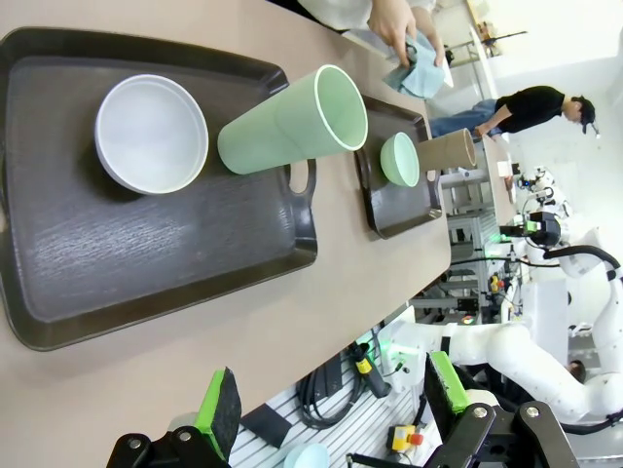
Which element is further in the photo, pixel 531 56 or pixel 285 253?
pixel 531 56

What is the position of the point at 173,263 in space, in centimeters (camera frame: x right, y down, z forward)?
(-14.6, 2.5, 37.1)

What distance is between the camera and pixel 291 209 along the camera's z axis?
1.802 feet

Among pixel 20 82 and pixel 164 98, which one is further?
pixel 164 98

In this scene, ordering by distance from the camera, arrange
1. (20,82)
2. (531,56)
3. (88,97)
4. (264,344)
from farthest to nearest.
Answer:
(531,56), (264,344), (88,97), (20,82)

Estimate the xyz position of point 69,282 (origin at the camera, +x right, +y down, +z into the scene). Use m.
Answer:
(-0.211, 0.036, 0.266)

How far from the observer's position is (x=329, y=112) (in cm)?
39.1

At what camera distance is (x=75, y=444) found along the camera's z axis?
0.797ft

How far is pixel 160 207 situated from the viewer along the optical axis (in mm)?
362

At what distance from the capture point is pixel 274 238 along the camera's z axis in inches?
20.64

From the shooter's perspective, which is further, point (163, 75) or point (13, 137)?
point (163, 75)

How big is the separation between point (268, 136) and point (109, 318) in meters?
0.25

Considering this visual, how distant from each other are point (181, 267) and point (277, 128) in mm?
186

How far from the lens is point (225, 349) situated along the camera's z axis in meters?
0.43

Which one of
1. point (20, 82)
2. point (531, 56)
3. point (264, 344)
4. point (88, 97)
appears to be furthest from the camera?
point (531, 56)

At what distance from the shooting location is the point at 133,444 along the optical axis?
0.267 ft

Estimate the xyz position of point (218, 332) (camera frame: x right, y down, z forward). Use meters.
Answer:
(-0.109, 0.114, 0.422)

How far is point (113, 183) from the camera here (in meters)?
0.31

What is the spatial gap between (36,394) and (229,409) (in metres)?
0.24

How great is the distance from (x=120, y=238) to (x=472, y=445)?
0.34 m

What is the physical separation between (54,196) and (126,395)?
0.20 meters

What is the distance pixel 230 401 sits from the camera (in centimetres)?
12.0

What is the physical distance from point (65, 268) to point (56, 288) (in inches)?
0.77
